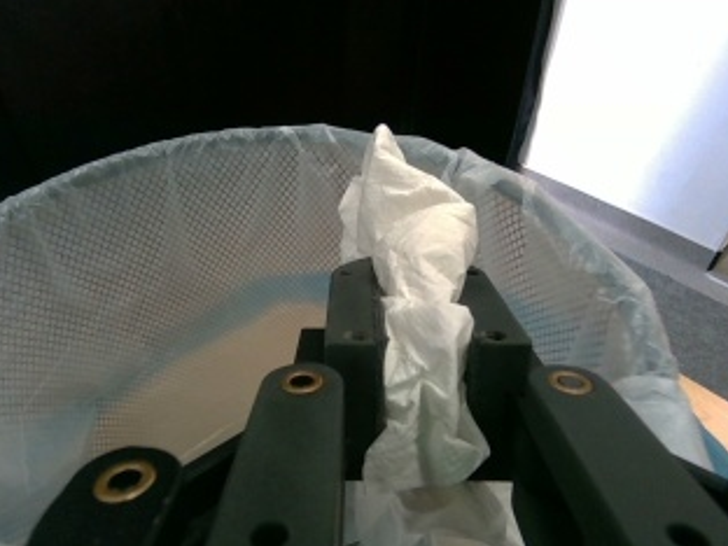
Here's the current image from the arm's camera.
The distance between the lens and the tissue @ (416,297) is 9.0 cm.
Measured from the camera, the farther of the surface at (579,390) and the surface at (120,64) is the surface at (120,64).
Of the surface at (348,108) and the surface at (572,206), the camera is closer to the surface at (348,108).
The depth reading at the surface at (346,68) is 146.9 cm.
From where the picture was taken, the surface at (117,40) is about 108.0 cm away.
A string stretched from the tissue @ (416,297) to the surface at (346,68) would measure 150.3 cm.
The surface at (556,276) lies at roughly 18.1 cm from the camera.
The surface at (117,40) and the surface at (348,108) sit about 67.9 cm from each other.
